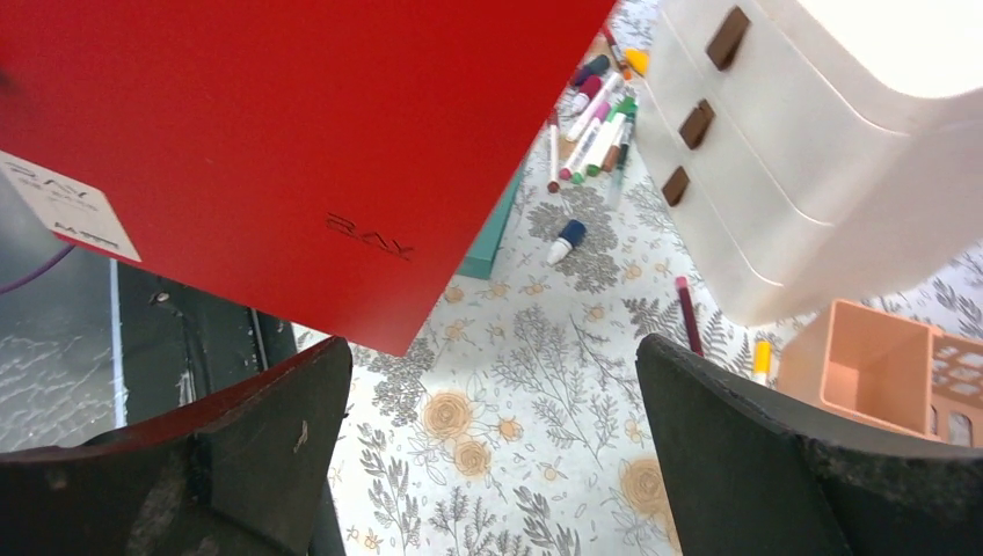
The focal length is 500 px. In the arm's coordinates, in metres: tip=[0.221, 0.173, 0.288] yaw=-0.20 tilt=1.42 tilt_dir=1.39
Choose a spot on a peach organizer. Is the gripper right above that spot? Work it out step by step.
Peach organizer: pixel (875, 367)
Spot straight below the gripper: (523, 494)
Offset right in the picture ≈ 0.283 m
Offset up in the picture ≈ 0.087 m
Picture right, in the arm's axes = (cos(yaw), sin(yaw)) = (cos(-0.20), sin(-0.20)) = (0.980, -0.199)
Picture up, in the arm's axes = (-sin(yaw), cos(yaw)) = (0.199, 0.980)
Move = offset right × picture right + offset up × picture up = 0.283 × (0.980, -0.199) + 0.087 × (0.199, 0.980) = (0.295, 0.029) m
Target = tip + move = (0.221, 0.173) + (0.295, 0.029) = (0.516, 0.202) m
Length of the move = √(0.295² + 0.029²) = 0.296 m
Lined up (within 0.02 m)? 0.296 ≥ 0.02, so no
